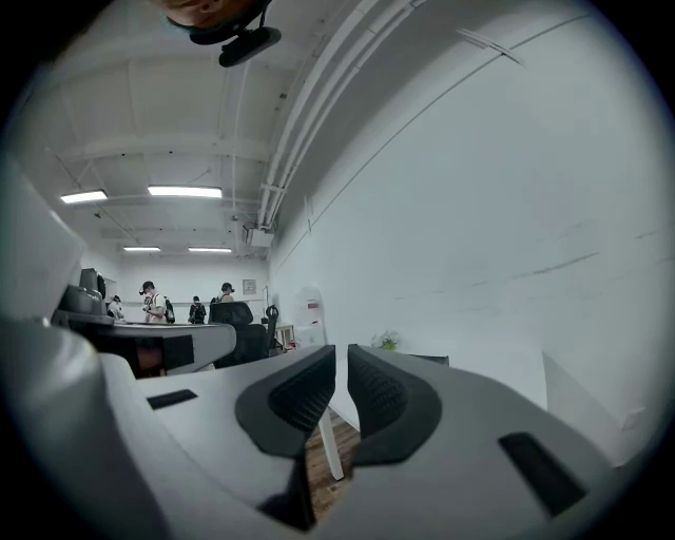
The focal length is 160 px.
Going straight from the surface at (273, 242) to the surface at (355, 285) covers 12 ft.
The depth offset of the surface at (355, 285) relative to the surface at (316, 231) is -2 ft.
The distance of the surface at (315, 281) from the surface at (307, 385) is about 6 ft.
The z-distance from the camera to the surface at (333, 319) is 5 ft.
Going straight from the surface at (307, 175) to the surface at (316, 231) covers 3 ft.
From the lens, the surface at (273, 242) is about 14 ft away.
